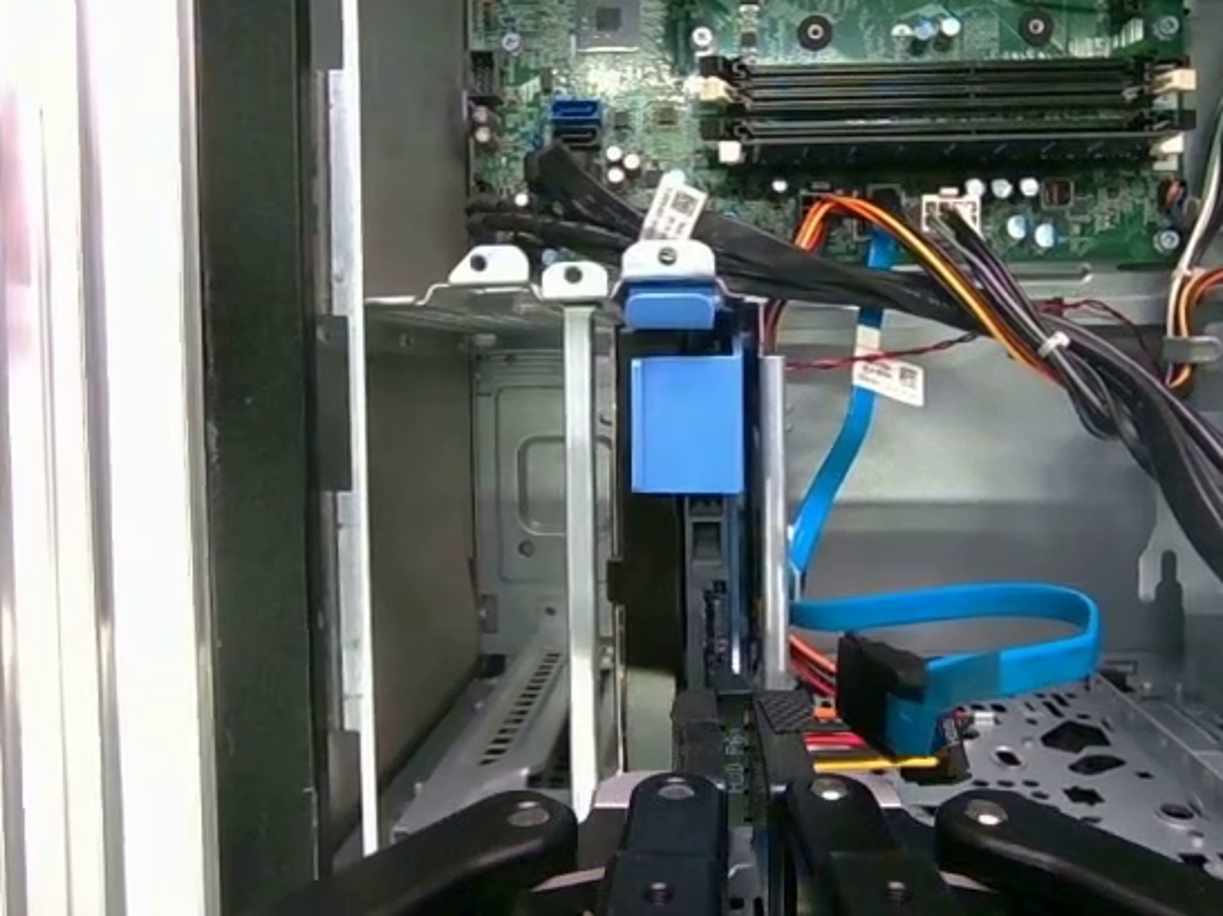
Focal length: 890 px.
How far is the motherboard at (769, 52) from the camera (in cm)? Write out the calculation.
True span ~ 24.4 cm
Edge pixels: (471, 52), (1186, 52)
Apparent span = 1186 - 471 = 715 px
Depth = focal length * true span / apparent span = 890 * 24.4 / 715 = 30.4 cm
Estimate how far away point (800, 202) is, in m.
0.299
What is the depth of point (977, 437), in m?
0.323
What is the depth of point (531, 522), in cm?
32.4
